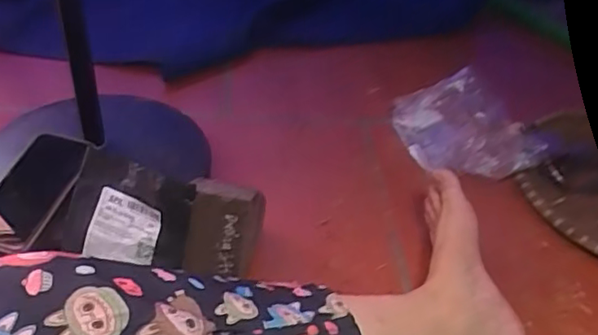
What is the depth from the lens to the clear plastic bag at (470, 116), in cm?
81.9
